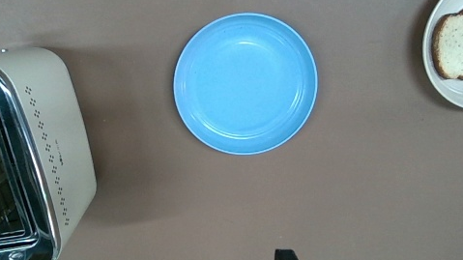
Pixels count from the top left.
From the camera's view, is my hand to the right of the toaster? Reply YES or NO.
YES
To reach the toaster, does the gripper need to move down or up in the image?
up
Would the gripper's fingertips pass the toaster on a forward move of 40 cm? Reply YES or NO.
YES
